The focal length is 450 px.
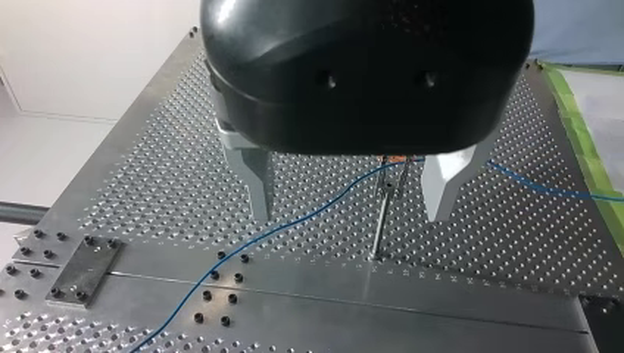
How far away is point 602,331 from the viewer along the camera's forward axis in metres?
0.52

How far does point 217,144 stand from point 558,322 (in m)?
0.55

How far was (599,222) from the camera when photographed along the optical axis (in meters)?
0.65

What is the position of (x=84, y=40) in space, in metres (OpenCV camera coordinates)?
(-0.866, -0.560, 1.673)

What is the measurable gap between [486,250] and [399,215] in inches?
4.91

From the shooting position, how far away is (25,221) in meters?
0.66

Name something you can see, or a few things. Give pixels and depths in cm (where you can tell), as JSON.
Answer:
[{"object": "clip", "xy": [381, 214], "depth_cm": 53.7}, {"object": "thin blue cable", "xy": [295, 222]}]

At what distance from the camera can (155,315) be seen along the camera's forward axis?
50.9 cm

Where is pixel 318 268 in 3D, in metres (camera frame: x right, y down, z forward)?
(0.002, 0.099, 0.568)

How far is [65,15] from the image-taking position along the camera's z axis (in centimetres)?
160.9

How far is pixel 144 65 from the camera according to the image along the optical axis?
1724mm

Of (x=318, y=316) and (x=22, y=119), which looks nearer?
(x=318, y=316)

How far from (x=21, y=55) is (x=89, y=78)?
25.9 cm

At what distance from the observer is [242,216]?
24.73 inches

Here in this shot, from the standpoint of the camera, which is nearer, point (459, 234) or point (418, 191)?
point (459, 234)

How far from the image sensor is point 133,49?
5.511ft

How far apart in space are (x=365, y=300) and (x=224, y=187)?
0.903ft

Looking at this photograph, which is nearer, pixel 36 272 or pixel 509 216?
pixel 36 272
